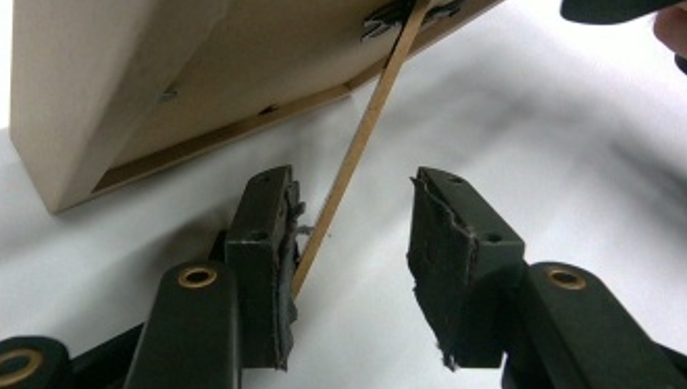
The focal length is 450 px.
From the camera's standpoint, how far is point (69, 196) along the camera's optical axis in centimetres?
10.3

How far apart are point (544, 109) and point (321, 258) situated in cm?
17.1

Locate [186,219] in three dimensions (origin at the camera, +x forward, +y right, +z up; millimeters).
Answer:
(130, -46, -7)

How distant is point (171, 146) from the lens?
13.1cm

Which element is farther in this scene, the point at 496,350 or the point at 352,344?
the point at 352,344

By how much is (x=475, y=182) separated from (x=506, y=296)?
0.402 feet

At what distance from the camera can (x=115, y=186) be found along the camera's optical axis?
121mm

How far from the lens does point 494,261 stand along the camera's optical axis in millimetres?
74

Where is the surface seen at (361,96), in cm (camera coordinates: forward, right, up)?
(19.2, 0.7, 4.1)

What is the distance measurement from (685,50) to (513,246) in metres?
0.151

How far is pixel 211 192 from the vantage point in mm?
138

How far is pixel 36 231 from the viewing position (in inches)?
4.35

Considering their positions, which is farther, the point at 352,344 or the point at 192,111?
the point at 352,344

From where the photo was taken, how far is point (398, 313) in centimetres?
14.4

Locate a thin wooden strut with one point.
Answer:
[361, 140]

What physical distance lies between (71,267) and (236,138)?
0.063 m

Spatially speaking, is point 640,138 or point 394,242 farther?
point 640,138

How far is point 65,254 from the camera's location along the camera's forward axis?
111 millimetres
